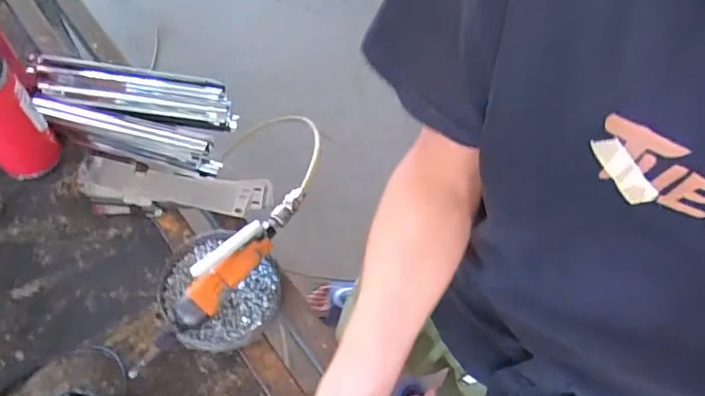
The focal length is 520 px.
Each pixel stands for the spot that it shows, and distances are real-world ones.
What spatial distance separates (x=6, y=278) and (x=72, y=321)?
0.337 ft

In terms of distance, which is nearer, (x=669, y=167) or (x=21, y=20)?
(x=669, y=167)

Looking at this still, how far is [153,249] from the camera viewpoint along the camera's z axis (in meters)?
0.679

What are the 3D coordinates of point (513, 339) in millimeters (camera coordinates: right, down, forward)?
(157, 138, 507)

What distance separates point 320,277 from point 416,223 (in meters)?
1.172

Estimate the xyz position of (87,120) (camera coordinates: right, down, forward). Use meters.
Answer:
(-0.377, -0.110, 0.735)

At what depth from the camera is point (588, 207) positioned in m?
0.325

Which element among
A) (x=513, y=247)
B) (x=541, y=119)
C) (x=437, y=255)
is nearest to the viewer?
(x=541, y=119)

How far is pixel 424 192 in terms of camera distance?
438mm

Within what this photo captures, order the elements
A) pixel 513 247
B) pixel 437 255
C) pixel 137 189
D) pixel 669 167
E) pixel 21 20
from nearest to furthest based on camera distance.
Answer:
pixel 669 167 → pixel 513 247 → pixel 437 255 → pixel 137 189 → pixel 21 20

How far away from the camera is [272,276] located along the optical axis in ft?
2.121

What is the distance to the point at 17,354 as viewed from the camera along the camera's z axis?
0.600 meters

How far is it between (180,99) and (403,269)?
1.582ft

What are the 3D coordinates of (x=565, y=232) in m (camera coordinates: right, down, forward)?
(0.145, 0.023, 0.357)

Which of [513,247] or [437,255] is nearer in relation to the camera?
[513,247]

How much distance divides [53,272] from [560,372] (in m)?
0.594

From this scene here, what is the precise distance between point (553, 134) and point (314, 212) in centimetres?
137.6

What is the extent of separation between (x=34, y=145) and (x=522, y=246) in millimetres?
633

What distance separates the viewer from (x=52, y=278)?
644 millimetres

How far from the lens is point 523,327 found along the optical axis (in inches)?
18.72

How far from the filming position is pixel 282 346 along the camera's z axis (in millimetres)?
634

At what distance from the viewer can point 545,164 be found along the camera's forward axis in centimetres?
32.1

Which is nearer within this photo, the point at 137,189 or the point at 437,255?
the point at 437,255
